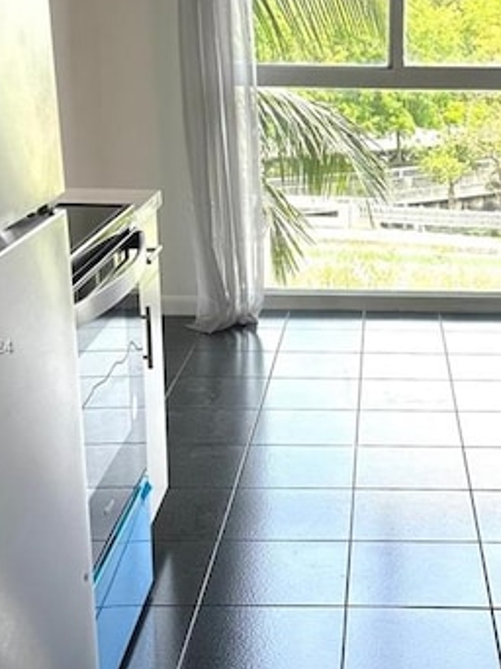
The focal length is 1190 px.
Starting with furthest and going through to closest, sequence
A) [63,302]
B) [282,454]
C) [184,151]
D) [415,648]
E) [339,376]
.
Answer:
[184,151]
[339,376]
[282,454]
[415,648]
[63,302]

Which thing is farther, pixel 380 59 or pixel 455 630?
pixel 380 59

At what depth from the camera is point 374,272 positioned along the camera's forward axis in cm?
558

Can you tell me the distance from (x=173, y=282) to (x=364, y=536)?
260cm

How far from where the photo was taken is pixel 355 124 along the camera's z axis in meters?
5.38

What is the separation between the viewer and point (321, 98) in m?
5.35

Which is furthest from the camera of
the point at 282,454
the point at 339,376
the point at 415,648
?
the point at 339,376

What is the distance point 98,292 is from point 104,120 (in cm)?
315

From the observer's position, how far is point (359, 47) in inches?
208

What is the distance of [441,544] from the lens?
3102mm

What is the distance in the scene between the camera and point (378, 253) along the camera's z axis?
5550 millimetres

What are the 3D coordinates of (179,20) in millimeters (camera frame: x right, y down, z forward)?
(-294, -1327, 5123)

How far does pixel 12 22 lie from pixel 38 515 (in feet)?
1.68

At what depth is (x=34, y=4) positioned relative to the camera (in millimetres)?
1315

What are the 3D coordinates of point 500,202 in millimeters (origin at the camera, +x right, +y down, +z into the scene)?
(1150, -610, 5416)

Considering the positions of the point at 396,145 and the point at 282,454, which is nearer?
the point at 282,454

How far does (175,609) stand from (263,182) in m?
2.93

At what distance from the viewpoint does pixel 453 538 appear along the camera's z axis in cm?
313

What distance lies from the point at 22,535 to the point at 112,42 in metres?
4.32

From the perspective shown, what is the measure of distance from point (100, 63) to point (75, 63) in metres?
0.30

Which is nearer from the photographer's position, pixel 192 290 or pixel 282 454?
pixel 282 454

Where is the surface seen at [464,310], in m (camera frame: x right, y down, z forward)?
(1.00, -0.11, 5.50)

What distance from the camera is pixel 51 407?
136 centimetres
